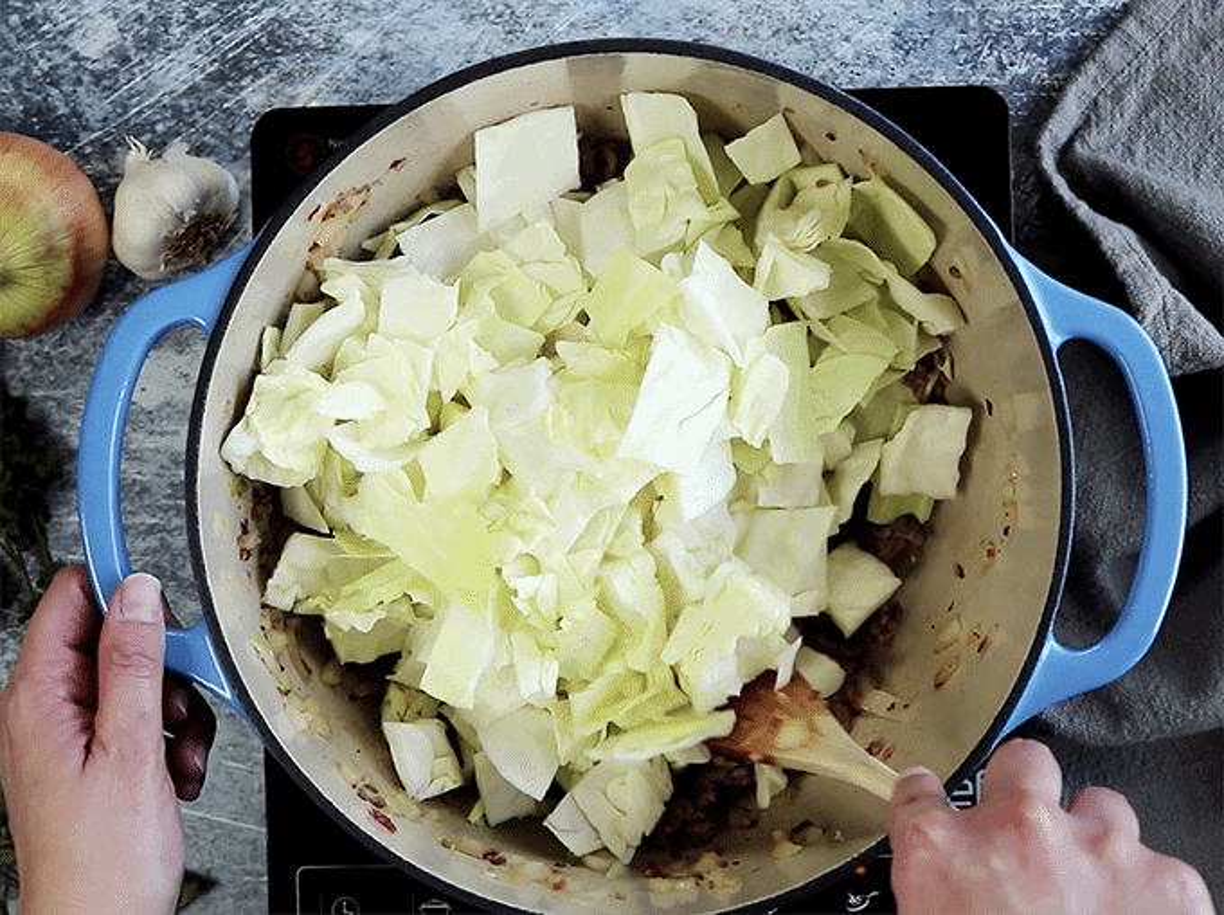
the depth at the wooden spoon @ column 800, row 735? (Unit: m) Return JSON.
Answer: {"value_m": 0.597}
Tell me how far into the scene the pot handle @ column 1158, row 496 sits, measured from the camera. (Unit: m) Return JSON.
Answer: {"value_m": 0.549}
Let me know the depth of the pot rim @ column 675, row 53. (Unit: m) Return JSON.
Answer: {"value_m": 0.561}
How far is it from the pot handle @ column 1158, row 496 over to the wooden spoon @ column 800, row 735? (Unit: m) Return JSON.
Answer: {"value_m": 0.139}
